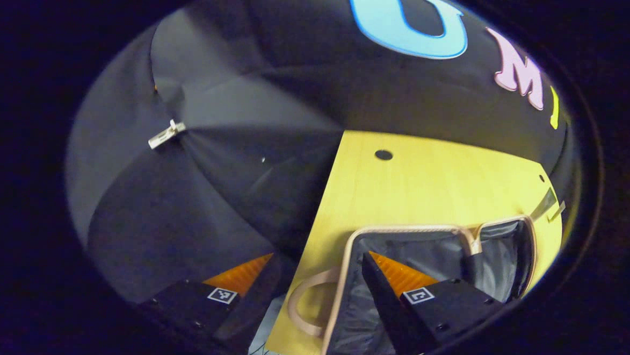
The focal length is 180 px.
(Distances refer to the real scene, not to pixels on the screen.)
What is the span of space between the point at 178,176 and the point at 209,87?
25.7 centimetres

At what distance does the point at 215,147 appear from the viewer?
395 mm

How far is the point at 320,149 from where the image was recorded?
59.6 centimetres

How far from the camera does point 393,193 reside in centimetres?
35.7

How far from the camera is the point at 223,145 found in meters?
0.410

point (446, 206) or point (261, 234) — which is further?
point (261, 234)

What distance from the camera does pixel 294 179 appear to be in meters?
0.593

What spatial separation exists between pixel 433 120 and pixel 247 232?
0.690 meters

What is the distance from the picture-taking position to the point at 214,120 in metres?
0.366

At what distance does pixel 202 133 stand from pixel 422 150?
0.630 m

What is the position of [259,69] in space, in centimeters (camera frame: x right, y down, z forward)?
(-14.7, -31.9, 34.7)

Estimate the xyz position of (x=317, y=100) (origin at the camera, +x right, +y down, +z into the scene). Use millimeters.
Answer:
(5, -260, 467)

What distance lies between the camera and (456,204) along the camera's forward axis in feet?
1.039

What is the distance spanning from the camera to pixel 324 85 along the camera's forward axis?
0.412 m

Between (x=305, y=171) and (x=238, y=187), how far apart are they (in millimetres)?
250

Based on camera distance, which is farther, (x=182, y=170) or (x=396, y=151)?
(x=396, y=151)

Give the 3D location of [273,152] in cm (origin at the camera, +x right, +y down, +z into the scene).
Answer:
(-13.0, -8.8, 51.7)

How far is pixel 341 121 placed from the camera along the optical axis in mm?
537

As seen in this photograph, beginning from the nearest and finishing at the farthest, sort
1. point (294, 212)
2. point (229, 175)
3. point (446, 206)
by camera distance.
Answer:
point (446, 206) → point (229, 175) → point (294, 212)

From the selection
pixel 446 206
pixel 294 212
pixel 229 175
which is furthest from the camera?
pixel 294 212

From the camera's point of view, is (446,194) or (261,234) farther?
(261,234)

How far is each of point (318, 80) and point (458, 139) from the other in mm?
522

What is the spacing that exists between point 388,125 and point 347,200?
32.9 cm
